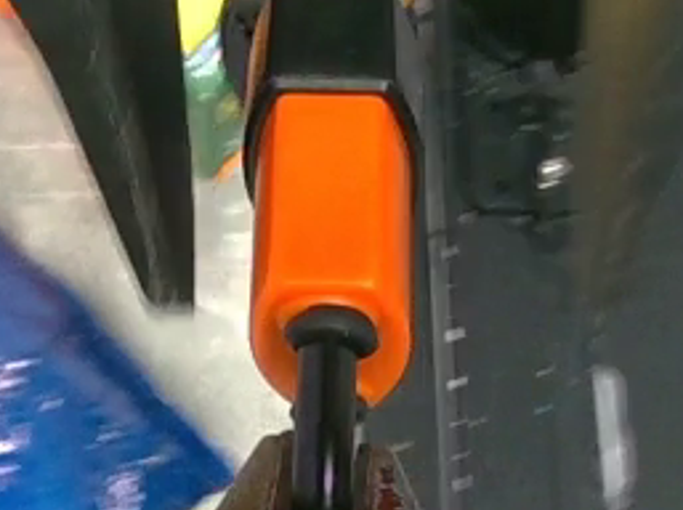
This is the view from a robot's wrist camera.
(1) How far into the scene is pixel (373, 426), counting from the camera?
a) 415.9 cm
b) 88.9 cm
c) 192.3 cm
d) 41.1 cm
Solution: d) 41.1 cm
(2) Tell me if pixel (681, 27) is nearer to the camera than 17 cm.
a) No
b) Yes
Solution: b) Yes
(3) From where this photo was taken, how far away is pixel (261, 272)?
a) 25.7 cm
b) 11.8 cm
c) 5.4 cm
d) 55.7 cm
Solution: b) 11.8 cm
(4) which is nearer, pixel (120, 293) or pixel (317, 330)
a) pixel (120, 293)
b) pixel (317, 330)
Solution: b) pixel (317, 330)
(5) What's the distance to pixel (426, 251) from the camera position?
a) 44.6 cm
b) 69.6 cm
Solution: a) 44.6 cm
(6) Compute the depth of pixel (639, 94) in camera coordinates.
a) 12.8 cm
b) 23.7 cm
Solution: a) 12.8 cm
